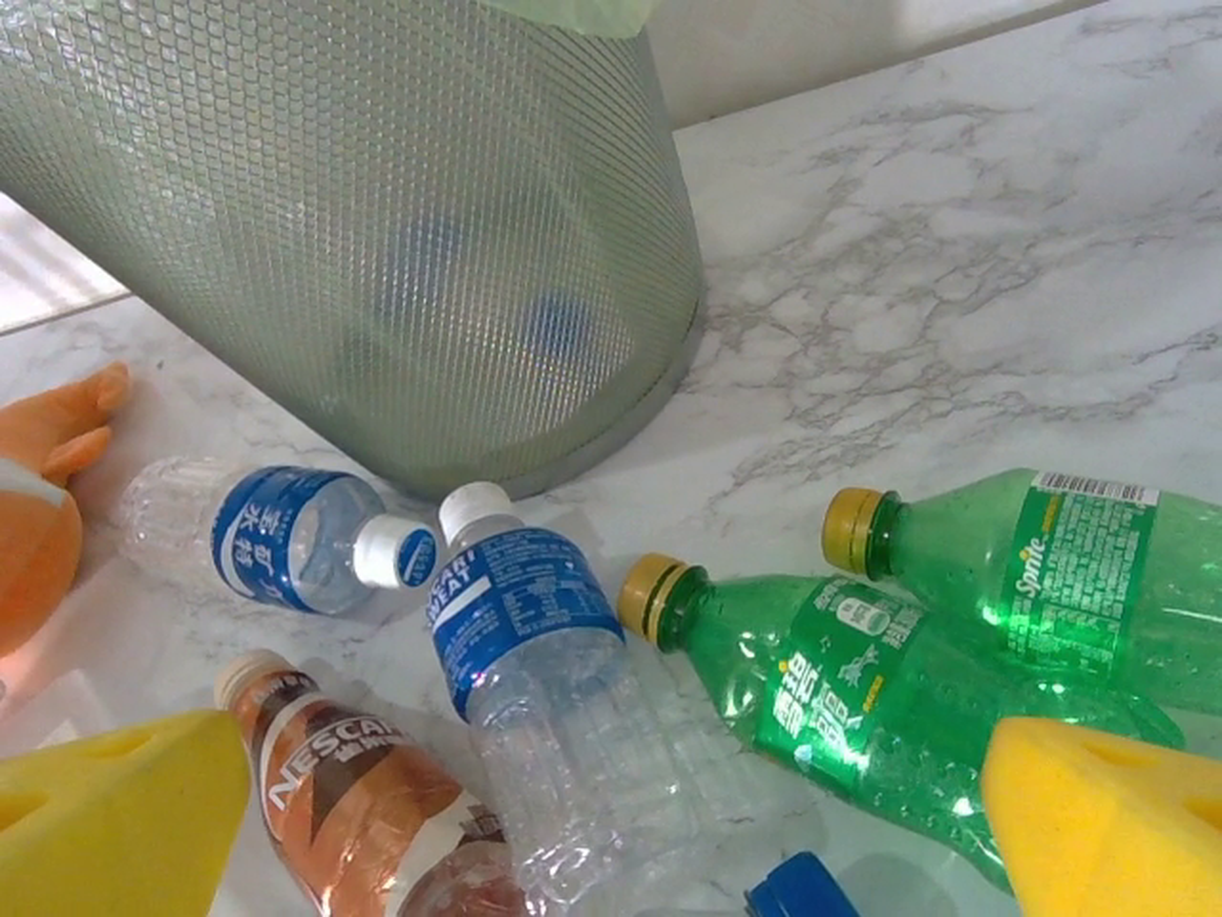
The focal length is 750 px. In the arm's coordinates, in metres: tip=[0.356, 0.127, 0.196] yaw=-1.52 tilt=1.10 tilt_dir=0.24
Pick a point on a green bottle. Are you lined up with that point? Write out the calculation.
Green bottle: pixel (860, 688)
Going straight down, the gripper lands at: (793, 895)
Gap right in the picture ≈ 0.027 m
Gap up in the picture ≈ 0.045 m
Picture right, in the arm's axes = (cos(yaw), sin(yaw)) = (cos(-1.52), sin(-1.52)) = (0.051, -0.999)
Picture up, in the arm's axes = (-sin(yaw), cos(yaw)) = (0.999, 0.051)
Move = gap right × picture right + gap up × picture up = 0.027 × (0.051, -0.999) + 0.045 × (0.999, 0.051) = (0.046, -0.025) m
Goal = tip + move = (0.356, 0.127) + (0.046, -0.025) = (0.402, 0.102) m
Length of the move = √(0.046² + (-0.025)²) = 0.052 m
Lined up (within 0.02 m)? 0.052 ≥ 0.02, so no
